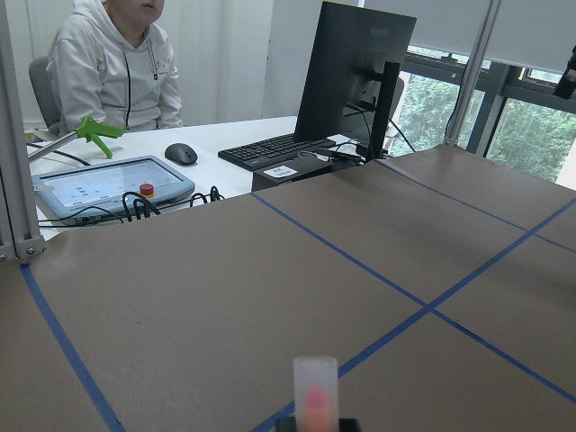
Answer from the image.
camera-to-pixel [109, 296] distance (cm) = 50.5
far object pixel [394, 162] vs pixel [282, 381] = pixel [394, 162]
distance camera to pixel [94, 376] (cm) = 40.4
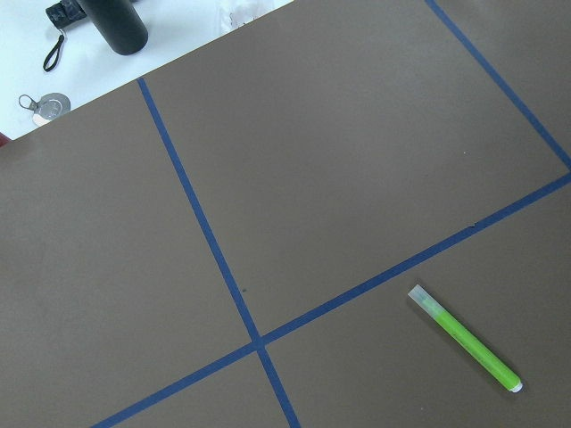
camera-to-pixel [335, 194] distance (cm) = 49.4
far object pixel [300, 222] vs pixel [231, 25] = pixel [231, 25]
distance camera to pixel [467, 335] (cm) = 41.6
